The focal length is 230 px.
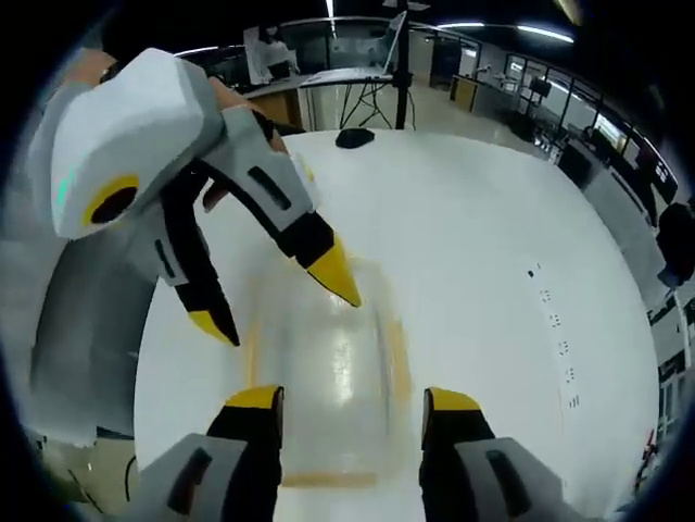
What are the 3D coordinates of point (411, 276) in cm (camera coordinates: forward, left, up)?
(27.3, -7.6, 0.1)

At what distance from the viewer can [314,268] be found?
0.123m

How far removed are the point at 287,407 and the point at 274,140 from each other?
0.726 feet

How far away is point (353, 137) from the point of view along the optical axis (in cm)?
45.4

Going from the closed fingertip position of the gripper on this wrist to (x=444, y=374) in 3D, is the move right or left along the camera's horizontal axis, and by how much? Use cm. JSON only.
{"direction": "right", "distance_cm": 8.8}

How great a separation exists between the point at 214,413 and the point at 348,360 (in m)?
0.162

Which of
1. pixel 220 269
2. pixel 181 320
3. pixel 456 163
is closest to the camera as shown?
pixel 181 320

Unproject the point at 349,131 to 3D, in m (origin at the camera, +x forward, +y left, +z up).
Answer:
(0.456, 0.000, 0.342)

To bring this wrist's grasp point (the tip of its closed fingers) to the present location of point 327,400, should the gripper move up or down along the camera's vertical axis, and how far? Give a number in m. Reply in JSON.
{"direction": "down", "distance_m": 0.064}

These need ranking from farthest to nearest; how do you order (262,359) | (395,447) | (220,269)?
(220,269) > (262,359) > (395,447)

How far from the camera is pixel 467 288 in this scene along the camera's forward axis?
26.1 cm

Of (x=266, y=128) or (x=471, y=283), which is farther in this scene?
(x=471, y=283)

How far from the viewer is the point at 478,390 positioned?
193 mm

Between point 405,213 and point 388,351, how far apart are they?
0.693 ft

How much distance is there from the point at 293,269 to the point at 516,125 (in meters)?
4.730

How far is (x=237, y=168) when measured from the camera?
0.087m

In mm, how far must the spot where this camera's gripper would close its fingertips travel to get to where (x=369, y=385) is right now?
94

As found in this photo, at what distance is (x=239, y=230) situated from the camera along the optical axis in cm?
32.8

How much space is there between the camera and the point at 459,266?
0.279 m

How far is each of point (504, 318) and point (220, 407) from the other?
0.347 meters

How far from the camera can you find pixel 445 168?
1.372ft

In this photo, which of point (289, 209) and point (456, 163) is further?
point (456, 163)

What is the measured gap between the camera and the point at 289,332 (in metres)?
0.238

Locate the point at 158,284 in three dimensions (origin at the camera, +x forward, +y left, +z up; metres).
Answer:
(0.275, 0.309, -0.011)

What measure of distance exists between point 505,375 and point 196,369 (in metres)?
0.358

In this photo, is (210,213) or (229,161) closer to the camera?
(229,161)

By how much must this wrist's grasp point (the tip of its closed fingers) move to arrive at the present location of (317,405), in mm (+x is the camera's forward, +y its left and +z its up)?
(68, 42, -68)
